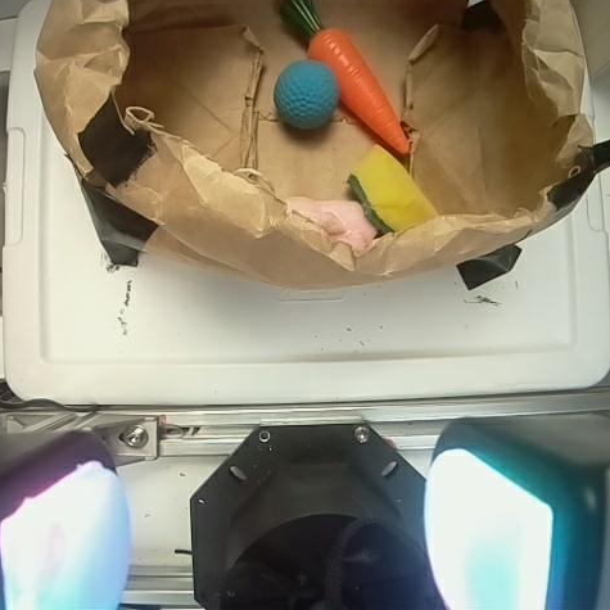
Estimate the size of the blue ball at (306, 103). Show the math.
Physical size ≈ 4.0 cm
Edges: (306, 61), (306, 129)
Size in the image = 129 - 61 = 68 px
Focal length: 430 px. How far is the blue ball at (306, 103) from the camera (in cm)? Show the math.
Depth = focal length * physical size / size in the image = 430 * 4.0 / 68 = 25.3 cm
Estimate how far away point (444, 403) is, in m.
0.27
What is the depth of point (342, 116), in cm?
28.7
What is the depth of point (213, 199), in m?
0.16
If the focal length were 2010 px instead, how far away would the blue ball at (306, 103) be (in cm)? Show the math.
Depth = focal length * physical size / size in the image = 2010 * 4.0 / 68 = 118.2 cm
